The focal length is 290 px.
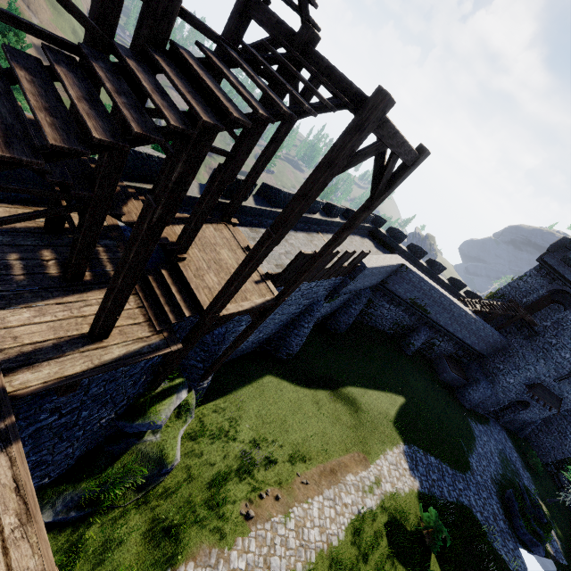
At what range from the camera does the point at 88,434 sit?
316 inches

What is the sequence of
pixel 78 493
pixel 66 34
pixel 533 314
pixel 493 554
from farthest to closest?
1. pixel 66 34
2. pixel 533 314
3. pixel 493 554
4. pixel 78 493

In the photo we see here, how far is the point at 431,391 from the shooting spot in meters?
26.9

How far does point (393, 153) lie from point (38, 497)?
12759 millimetres

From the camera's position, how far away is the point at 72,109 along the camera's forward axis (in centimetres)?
530

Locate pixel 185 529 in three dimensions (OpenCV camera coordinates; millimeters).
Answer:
(-3436, 8353, 9773)

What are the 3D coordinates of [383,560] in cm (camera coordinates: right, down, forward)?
(439, 1237, 1284)

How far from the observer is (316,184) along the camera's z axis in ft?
16.8

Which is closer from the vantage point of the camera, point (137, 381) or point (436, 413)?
point (137, 381)

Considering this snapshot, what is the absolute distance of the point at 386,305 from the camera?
88.7 ft

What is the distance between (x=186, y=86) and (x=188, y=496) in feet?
42.2

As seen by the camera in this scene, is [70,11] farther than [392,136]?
No

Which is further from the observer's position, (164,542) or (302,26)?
(164,542)

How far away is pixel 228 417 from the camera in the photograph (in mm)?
14477

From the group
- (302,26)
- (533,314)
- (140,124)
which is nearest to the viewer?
(140,124)

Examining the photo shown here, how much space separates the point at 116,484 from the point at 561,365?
115ft

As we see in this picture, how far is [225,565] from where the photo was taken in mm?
9398

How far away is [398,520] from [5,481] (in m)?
16.8

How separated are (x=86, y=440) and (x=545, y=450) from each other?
46994mm

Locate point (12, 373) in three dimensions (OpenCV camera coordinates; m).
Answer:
(-4.68, 1.50, 4.88)

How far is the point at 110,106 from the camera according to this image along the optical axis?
3706 centimetres

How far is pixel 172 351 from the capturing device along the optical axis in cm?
700

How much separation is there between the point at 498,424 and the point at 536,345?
10.8 m
